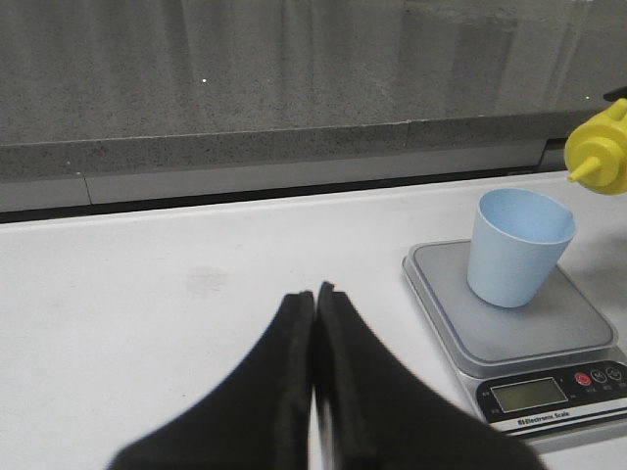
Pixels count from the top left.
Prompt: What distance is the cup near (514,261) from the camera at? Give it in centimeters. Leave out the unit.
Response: 37.8

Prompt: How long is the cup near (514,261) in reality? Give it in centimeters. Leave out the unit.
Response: 10.1

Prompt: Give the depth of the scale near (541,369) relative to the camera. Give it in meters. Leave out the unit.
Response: 0.388

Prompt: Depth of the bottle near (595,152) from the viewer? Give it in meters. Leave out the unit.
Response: 0.404

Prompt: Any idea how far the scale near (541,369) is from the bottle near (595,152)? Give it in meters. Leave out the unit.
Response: 0.184

